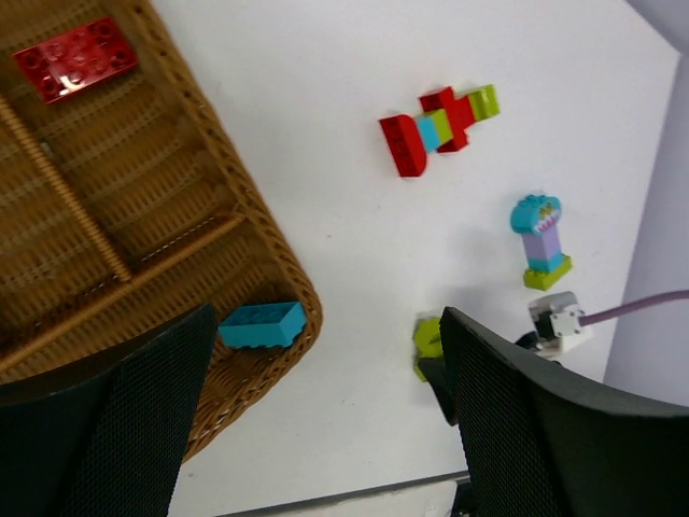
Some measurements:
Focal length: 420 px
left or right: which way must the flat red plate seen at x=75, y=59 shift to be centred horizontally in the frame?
right
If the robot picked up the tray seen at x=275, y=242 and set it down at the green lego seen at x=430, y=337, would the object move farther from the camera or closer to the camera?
farther
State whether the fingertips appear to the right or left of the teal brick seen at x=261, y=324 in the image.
right
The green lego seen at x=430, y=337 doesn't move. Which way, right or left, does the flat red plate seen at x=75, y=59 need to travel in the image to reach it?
right
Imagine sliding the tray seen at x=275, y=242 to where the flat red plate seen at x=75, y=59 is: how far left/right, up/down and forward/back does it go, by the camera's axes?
left 11.9cm; up 11.5cm; back 5.3cm
